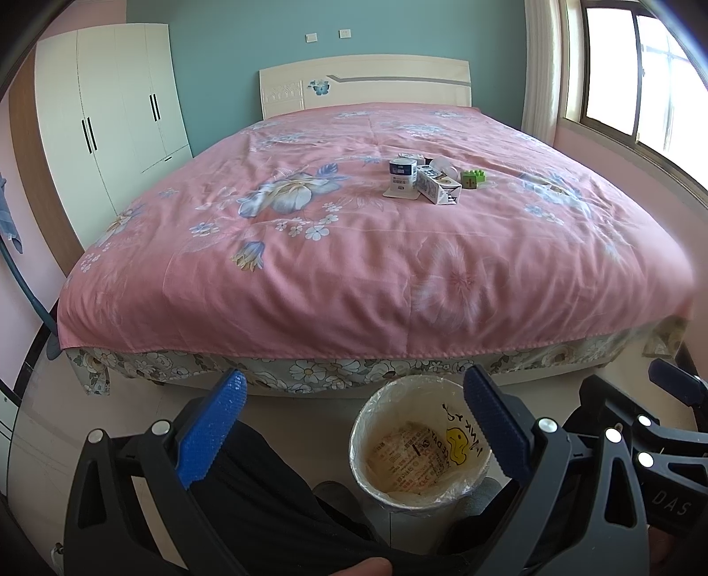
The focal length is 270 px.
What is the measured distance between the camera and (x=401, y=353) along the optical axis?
0.39 meters

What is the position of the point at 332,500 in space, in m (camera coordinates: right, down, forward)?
(-0.056, 0.475, 0.491)

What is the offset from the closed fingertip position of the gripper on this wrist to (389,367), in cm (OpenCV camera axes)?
(5.8, 9.4, 33.7)

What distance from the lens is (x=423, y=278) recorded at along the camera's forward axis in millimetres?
339

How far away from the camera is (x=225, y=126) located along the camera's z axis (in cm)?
198.2

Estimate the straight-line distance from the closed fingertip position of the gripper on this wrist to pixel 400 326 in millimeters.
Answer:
233

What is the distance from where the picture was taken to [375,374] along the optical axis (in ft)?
1.53

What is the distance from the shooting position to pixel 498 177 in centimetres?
51.4

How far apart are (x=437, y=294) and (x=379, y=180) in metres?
0.30

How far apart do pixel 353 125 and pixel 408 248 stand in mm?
1098

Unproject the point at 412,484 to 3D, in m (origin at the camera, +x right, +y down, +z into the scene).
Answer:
(0.138, 0.472, 0.543)

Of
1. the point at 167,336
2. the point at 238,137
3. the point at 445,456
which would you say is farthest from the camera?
the point at 238,137

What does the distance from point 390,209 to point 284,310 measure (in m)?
0.22

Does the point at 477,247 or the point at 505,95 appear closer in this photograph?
the point at 477,247

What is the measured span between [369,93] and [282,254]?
2145 millimetres

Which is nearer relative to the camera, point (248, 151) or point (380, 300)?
point (380, 300)

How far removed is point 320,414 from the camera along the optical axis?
29.67 inches

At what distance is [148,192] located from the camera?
0.72 m

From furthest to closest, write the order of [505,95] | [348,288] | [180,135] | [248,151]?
1. [180,135]
2. [505,95]
3. [248,151]
4. [348,288]

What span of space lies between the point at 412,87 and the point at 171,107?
2192mm

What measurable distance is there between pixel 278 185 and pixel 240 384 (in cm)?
53.2

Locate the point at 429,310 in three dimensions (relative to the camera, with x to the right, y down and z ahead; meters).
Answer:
(0.095, 0.021, 0.344)

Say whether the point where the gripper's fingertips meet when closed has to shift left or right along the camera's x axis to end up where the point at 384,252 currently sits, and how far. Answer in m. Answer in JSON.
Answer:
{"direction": "right", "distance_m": 0.035}

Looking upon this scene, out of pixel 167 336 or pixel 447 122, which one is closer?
pixel 167 336

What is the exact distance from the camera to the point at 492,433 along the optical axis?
7.9 cm

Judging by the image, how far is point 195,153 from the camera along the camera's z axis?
2.14 metres

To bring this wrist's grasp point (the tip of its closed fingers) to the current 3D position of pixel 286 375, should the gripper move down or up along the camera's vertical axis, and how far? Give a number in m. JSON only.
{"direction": "down", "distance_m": 0.104}
